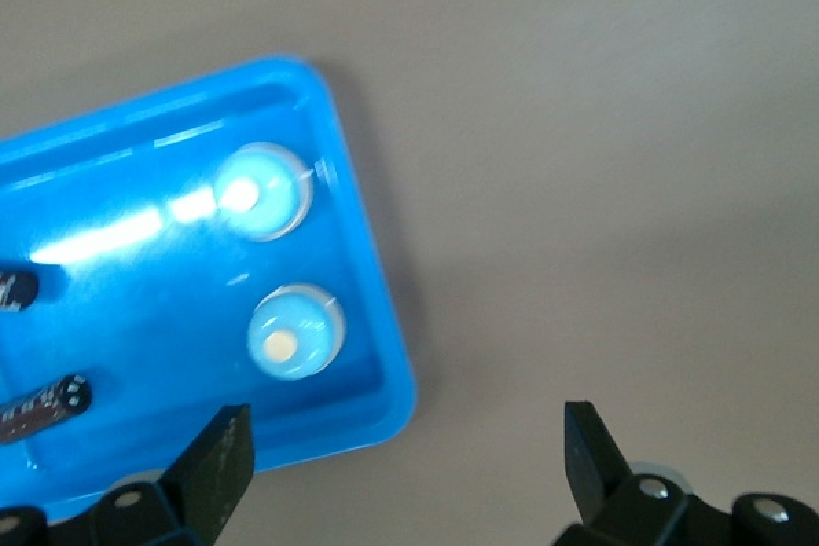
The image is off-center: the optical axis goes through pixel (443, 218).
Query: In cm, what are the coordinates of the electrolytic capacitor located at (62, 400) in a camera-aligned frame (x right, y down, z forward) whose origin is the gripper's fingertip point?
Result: (-25.6, 6.8, 20.5)
